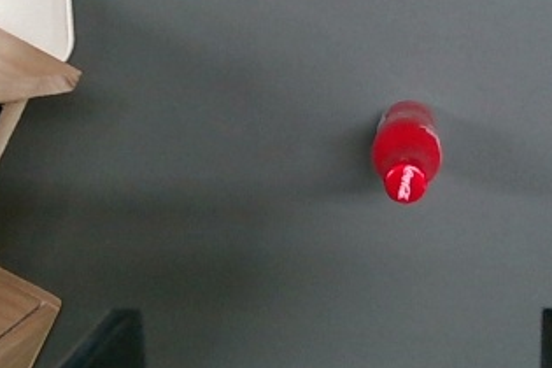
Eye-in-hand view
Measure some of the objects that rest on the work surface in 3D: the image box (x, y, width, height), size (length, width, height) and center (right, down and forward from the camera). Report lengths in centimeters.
- red bottle: [372, 102, 70, 101], [4.8, 3.8, 18.8], [9.8, -3.3, 51.0] cm

